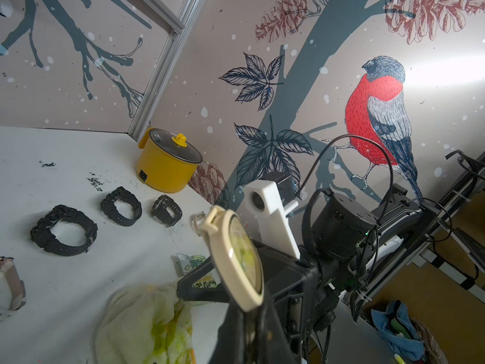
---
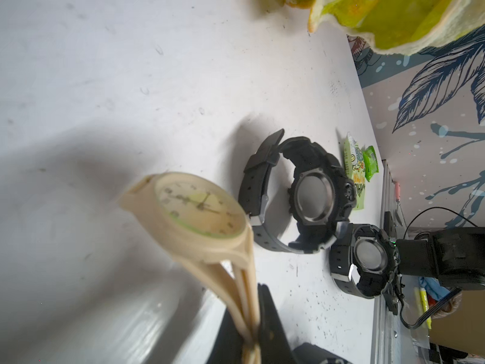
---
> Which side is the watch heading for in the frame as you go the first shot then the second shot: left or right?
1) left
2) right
2) right
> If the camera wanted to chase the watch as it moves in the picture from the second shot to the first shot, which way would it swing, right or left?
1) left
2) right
1) left
